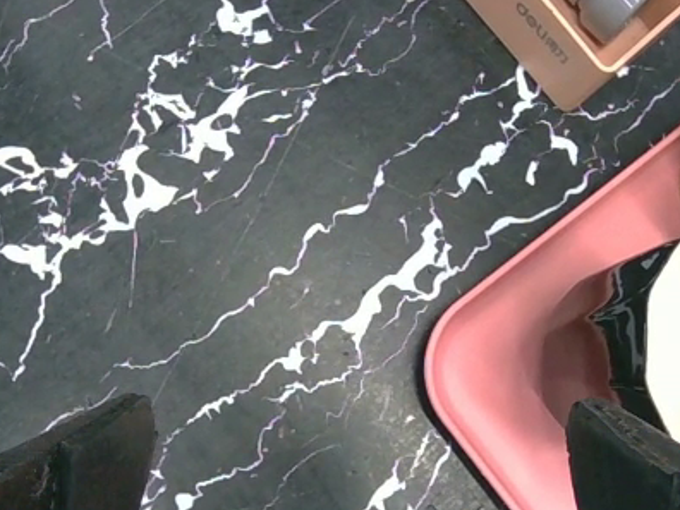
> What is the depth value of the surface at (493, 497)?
298 mm
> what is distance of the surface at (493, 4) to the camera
326 mm
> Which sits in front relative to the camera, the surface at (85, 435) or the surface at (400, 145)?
The surface at (85, 435)
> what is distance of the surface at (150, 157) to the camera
311 mm
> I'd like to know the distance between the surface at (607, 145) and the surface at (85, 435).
281 mm
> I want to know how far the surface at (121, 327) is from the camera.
297 mm
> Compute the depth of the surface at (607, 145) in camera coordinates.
334 mm
